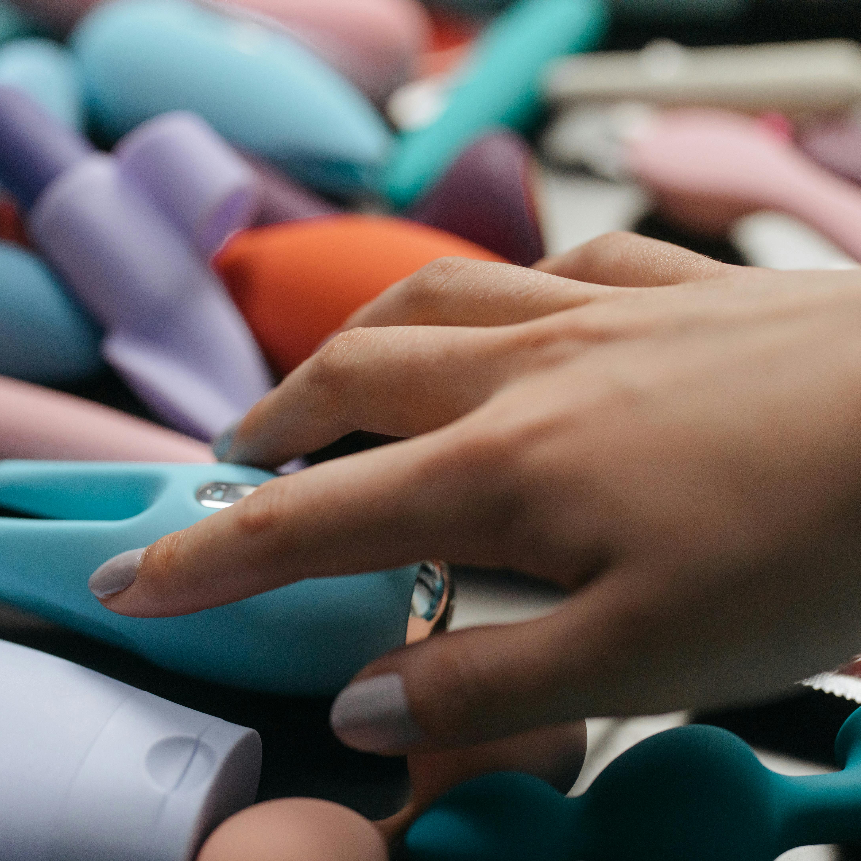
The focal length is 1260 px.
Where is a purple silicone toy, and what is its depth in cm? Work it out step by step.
Position in the image: (137, 246)
Opposite edges: (12, 88), (247, 408)
Size in the image = √((247 − 12)² + (408 − 88)²) = 397 px
True size ≈ 9.9 cm
Distance from the camera = focal length × true size ÷ size in the image = 1260 × 9.9 ÷ 397 = 31.4 cm
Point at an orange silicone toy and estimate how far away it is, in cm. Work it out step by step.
Position in the image: (324, 275)
Opposite edges: (236, 302), (495, 254)
Size in the image = √((495 − 236)² + (302 − 254)²) = 263 px
True size ≈ 6.6 cm
Distance from the camera = focal length × true size ÷ size in the image = 1260 × 6.6 ÷ 263 = 31.6 cm
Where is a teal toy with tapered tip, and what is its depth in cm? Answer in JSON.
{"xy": [201, 641], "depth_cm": 24.0}
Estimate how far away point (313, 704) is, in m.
0.252
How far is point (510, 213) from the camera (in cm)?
32.3
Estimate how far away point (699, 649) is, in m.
0.191
